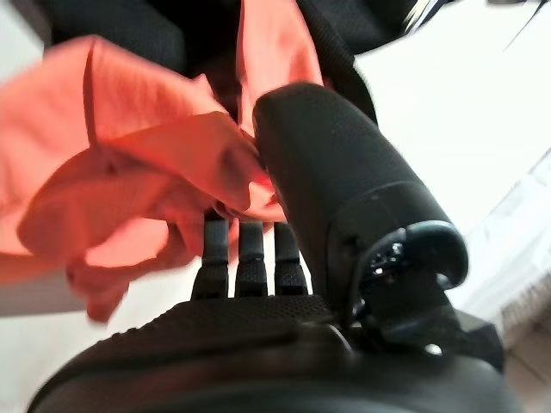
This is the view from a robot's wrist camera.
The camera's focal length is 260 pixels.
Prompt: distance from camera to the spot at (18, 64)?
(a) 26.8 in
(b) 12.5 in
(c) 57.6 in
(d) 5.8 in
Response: (d) 5.8 in

